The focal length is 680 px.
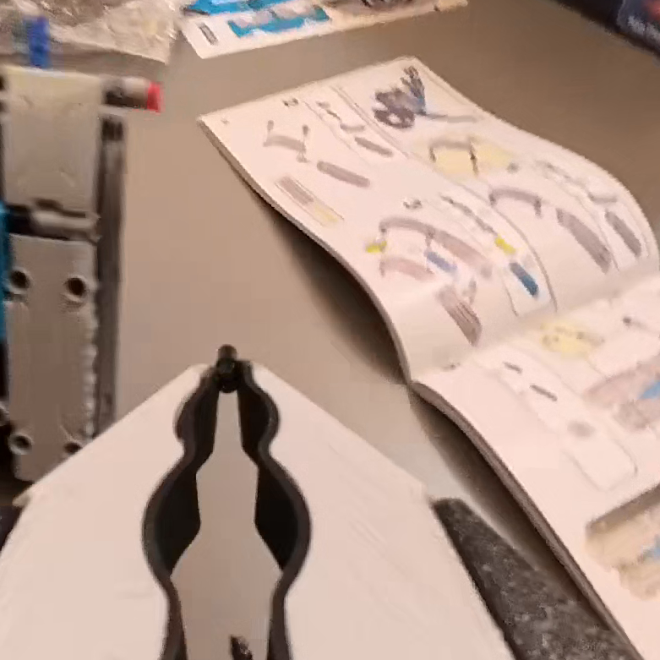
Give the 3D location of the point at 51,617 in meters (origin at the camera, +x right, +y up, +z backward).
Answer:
(-0.031, -0.033, -0.069)

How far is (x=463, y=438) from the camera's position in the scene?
0.25 m

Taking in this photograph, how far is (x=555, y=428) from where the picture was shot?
24.0 centimetres

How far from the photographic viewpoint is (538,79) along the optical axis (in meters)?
0.41

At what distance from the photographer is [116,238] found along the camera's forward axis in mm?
201

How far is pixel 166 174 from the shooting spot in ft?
1.06

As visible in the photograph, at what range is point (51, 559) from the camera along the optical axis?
0.255ft

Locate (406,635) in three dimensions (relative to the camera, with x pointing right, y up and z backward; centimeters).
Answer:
(0.8, -3.4, -7.3)

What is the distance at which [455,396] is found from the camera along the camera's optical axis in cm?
24.6

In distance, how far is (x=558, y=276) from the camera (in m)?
0.29

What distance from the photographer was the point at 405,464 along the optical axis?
23.8 centimetres
